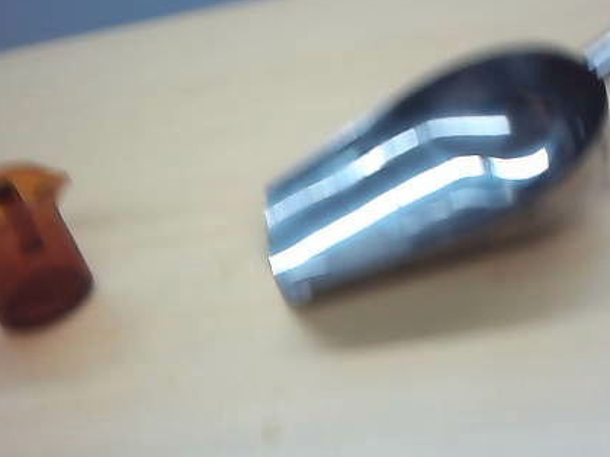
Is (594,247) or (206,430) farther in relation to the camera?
(594,247)

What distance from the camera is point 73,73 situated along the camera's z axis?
62.5 cm

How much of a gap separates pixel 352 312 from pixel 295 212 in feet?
0.209

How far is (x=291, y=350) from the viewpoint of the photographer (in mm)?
284

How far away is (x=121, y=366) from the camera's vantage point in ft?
0.979

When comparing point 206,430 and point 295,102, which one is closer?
point 206,430

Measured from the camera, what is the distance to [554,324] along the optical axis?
0.265 metres

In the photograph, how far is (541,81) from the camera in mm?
323

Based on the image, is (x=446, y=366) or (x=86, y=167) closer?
(x=446, y=366)

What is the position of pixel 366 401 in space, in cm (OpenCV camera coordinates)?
(2.4, 6.7, 25.4)

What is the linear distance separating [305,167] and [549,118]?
0.403 ft

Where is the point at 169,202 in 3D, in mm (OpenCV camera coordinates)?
(-82, -16, 403)

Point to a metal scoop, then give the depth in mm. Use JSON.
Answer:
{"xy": [437, 190], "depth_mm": 309}

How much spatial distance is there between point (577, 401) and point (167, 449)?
0.507ft

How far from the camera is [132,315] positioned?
325 millimetres

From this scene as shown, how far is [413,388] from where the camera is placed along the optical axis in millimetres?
254

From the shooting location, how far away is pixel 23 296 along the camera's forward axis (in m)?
0.323

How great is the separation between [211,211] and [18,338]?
0.398 ft
